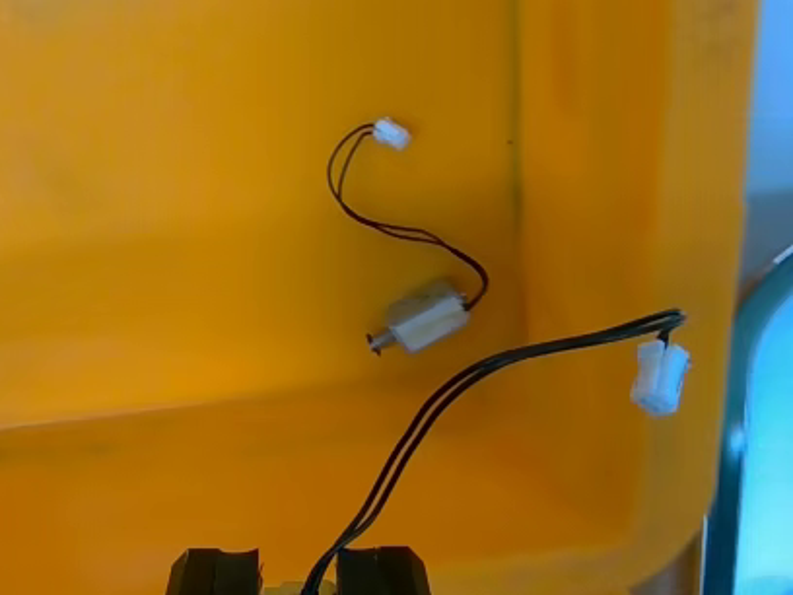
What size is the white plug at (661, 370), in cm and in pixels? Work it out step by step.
True span ≈ 1.5 cm
Edges: (654, 415), (666, 342)
Span in the image = sqrt((666 - 654)^2 + (415 - 342)^2) = 74 px
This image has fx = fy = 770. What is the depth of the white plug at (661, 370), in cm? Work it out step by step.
Distance = focal length * true span / span in the image = 770 * 1.5 / 74 = 15.6 cm
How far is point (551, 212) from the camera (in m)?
0.187
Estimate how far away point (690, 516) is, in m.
0.163
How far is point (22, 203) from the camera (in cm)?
19.6
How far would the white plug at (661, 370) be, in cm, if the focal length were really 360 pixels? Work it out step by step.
Distance = focal length * true span / span in the image = 360 * 1.5 / 74 = 7.3 cm
